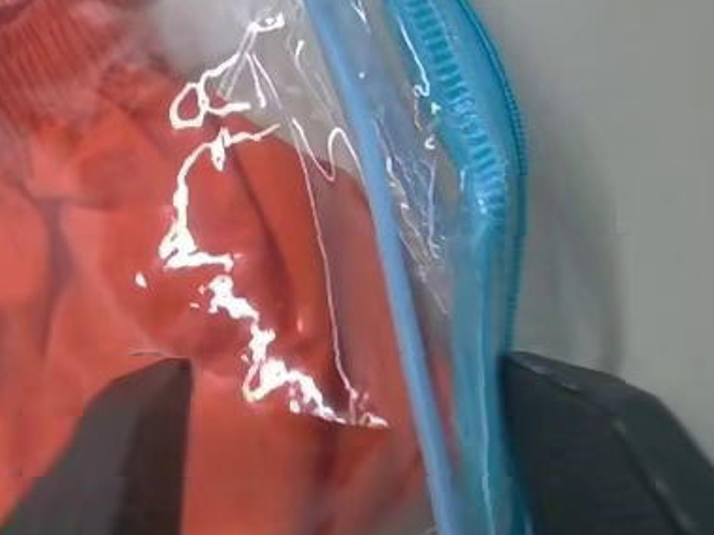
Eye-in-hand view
estimated depth of the surface at (63, 488): 6.3 centimetres
estimated depth of the surface at (179, 483): 8.4 centimetres
the surface at (153, 34) vs the surface at (654, 240) nearer: the surface at (654, 240)
